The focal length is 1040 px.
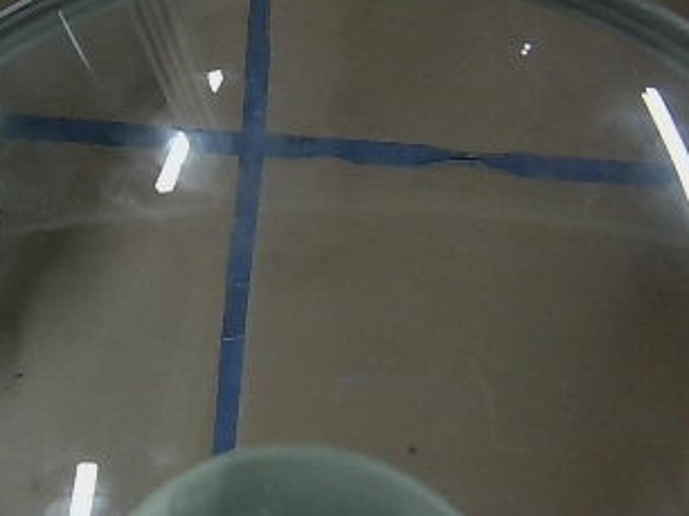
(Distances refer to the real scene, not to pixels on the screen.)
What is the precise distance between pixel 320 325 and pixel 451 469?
0.281ft

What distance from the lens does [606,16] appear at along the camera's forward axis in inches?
7.75

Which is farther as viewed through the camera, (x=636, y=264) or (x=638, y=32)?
(x=636, y=264)

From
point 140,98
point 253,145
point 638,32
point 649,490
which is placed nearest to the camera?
point 638,32

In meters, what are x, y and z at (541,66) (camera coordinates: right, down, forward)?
(0.078, -0.077, 0.431)

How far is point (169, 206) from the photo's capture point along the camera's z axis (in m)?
0.43

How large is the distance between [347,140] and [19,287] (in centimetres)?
15.2

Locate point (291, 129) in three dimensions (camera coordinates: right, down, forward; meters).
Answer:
(-0.022, -0.054, 0.435)

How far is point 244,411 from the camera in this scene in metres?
0.45

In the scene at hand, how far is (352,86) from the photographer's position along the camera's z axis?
0.43m

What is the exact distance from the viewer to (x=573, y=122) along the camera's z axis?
0.44m

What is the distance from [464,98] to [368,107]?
0.129 feet

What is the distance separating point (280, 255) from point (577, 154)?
0.422 feet

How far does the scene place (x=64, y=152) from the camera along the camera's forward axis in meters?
0.41

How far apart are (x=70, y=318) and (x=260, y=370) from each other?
8.4cm

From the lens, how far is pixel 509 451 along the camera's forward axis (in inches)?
18.13

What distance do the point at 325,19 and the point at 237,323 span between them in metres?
0.13

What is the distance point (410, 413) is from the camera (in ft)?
1.49

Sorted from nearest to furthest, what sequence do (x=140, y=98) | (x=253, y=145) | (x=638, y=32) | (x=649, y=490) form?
(x=638, y=32), (x=140, y=98), (x=253, y=145), (x=649, y=490)

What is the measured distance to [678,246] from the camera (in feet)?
1.48

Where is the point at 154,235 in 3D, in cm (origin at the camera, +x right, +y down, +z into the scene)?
(-8.1, -1.0, 43.6)

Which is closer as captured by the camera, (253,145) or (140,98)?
(140,98)
